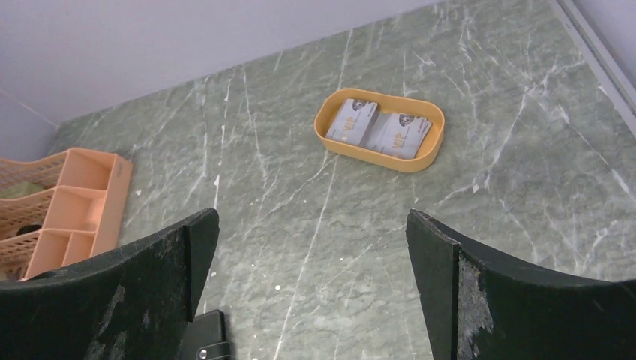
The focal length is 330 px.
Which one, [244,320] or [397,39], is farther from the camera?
[397,39]

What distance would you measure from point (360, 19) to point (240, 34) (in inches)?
9.51

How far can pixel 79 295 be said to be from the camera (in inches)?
2.59

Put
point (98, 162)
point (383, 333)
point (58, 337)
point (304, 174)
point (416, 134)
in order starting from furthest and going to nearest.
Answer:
point (98, 162)
point (304, 174)
point (416, 134)
point (383, 333)
point (58, 337)

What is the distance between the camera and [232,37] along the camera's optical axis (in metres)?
0.66

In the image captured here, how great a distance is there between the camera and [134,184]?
64.2 cm

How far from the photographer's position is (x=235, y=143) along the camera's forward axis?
60.6 centimetres

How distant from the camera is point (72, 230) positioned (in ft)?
1.78

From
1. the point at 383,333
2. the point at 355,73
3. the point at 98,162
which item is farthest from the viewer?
the point at 98,162

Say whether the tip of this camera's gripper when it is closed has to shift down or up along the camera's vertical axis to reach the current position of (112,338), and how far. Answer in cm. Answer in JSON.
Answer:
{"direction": "down", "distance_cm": 1.9}

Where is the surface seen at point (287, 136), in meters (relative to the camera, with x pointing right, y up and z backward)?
(-0.064, 0.075, -0.575)

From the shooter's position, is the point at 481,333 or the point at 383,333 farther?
the point at 383,333

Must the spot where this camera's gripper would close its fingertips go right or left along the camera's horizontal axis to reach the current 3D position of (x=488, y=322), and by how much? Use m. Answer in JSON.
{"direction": "right", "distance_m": 0.044}

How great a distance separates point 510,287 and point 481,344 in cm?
2.2

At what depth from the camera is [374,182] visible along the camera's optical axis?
1.579ft

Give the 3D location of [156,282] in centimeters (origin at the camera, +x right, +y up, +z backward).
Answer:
(-4.9, -3.1, -9.5)

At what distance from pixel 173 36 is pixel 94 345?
0.71 meters

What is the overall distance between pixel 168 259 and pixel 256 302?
0.38 meters

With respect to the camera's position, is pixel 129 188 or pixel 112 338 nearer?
pixel 112 338

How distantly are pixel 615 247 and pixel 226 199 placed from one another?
52.8cm

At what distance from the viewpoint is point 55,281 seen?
6.8 centimetres

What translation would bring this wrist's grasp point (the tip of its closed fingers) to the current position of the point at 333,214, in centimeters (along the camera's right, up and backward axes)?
(2.0, -3.5, -32.8)

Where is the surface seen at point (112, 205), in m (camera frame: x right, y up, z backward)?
(-0.391, -0.051, -0.598)

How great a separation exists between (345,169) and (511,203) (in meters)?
0.23

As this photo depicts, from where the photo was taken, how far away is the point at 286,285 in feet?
1.48

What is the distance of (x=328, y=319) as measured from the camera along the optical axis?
1.357ft

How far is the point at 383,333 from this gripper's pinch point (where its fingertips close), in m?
0.30
